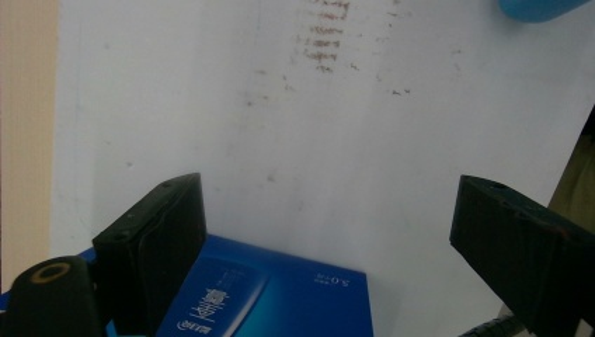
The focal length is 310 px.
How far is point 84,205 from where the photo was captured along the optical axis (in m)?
0.345

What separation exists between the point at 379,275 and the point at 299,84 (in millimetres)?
208

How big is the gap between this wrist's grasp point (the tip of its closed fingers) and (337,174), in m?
0.185

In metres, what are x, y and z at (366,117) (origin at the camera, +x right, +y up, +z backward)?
(0.064, 0.048, -0.282)

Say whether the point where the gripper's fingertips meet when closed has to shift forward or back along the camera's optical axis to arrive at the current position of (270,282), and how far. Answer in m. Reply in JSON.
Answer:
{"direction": "forward", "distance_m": 0.152}

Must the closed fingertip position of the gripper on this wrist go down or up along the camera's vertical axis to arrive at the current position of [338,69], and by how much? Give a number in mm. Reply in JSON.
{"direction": "up", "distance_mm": 98}

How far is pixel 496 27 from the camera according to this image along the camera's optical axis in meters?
0.254

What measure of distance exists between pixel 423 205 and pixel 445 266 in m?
0.068

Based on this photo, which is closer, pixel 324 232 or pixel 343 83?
pixel 343 83

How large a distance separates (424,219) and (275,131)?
16.8 centimetres

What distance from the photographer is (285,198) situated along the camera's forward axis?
1.013 feet

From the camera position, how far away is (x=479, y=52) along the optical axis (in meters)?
0.260

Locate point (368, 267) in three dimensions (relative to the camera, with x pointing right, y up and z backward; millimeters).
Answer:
(72, -101, -312)

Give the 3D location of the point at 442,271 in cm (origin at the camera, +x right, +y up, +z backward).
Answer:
(14.5, -10.3, -30.4)

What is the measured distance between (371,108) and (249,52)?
125mm

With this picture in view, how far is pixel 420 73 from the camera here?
0.269 metres

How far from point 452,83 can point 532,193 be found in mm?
126

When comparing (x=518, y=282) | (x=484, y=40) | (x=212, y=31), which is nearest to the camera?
(x=518, y=282)

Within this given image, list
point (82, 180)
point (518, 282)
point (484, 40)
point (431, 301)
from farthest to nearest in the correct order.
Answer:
point (82, 180) → point (431, 301) → point (484, 40) → point (518, 282)

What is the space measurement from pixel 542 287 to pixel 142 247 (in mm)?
86

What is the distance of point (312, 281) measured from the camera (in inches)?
11.00

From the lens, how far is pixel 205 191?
0.320 meters

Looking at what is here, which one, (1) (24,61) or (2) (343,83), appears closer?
(2) (343,83)

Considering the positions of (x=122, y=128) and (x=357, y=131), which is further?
(x=122, y=128)

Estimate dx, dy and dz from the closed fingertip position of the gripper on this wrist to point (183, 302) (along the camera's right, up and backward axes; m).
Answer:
(-0.094, -0.091, -0.109)

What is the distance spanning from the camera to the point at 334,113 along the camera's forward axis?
0.936 ft

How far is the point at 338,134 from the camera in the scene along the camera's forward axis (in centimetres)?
28.9
